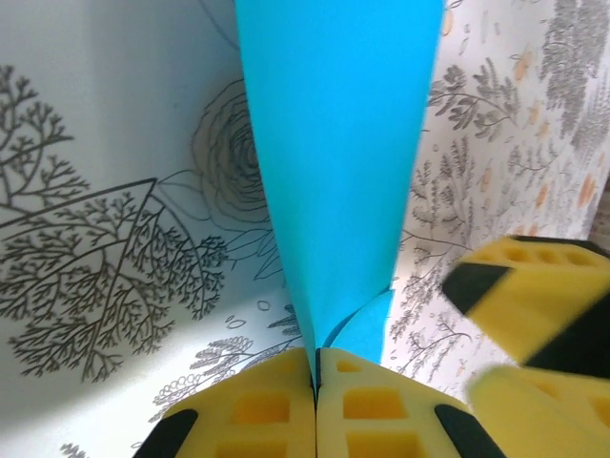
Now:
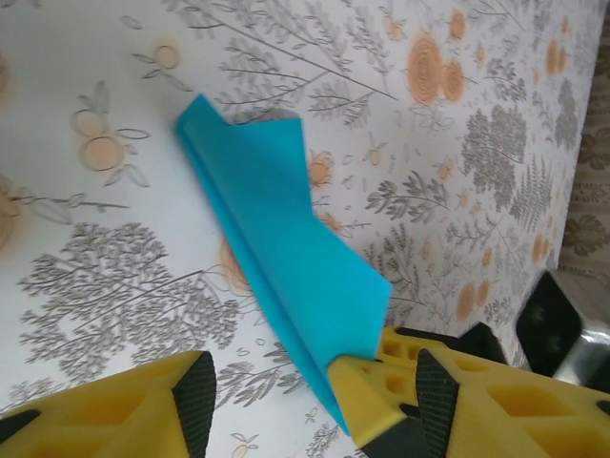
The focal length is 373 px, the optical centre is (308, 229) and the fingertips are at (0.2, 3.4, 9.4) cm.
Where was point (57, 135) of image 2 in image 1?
out of view
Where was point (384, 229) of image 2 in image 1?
[444, 142]
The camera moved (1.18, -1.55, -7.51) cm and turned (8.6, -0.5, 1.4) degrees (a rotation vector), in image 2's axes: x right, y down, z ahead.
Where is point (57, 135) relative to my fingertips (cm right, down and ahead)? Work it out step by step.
Same point in image 1: out of view, so can't triangulate
Estimated depth ~ 11.6 cm
Right of the camera = (x - centre x) * depth / focal length = (57 - 308) * 11.6 / 373 = -7.8 cm
Down from the camera = (y - centre y) * depth / focal length = (135 - 229) * 11.6 / 373 = -2.9 cm
From the fingertips = (right, down, depth) - fingertips = (-7.8, -2.9, 11.6) - (0.2, 3.4, 9.4) = (-8.0, -6.3, 2.2) cm
Between the fingers? no
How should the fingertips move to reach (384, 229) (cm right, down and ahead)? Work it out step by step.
Same point in image 1: (444, 142)
Lens distortion: small
Corrected for the turn = (444, 142) rotated by (-8.6, 0.5, -1.4) degrees = (443, 196)
Shift in x = 443 - 384 = 59 px
Pixels from centre = 443 - 308 = 135 px
Depth = (focal length * move right - pixels from centre * move ahead) / shift = (373 * 1.18 - 135 * (-7.51)) / 59 = (440.14 - (-1013.85)) / 59 = 1453.99 / 59 = 24.6 cm
Right of the camera = (x - centre x) * depth / focal length = (384 - 308) * 24.6 / 373 = 5.0 cm
Down from the camera = (y - centre y) * depth / focal length = (229 - 229) * 24.6 / 373 = 0.0 cm
From the fingertips = (right, down, depth) - fingertips = (5.0, 0.0, 24.6) - (0.2, 3.4, 9.4) = (4.8, -3.4, 15.2) cm
Between the fingers? no
